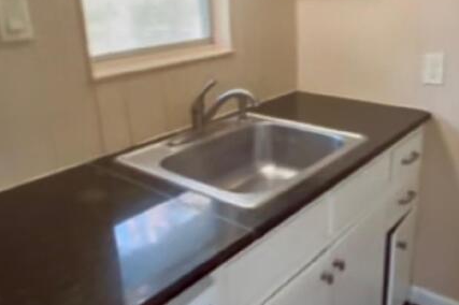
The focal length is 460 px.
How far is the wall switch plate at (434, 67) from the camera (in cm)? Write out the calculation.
Endpoints: (434, 52), (432, 86)
True size ≈ 12.6 cm
Size in pixels = √((434 − 432)² + (86 − 52)²) = 34 px
Depth = focal length × true size ÷ size in pixels = 460 × 12.6 ÷ 34 = 170.5 cm
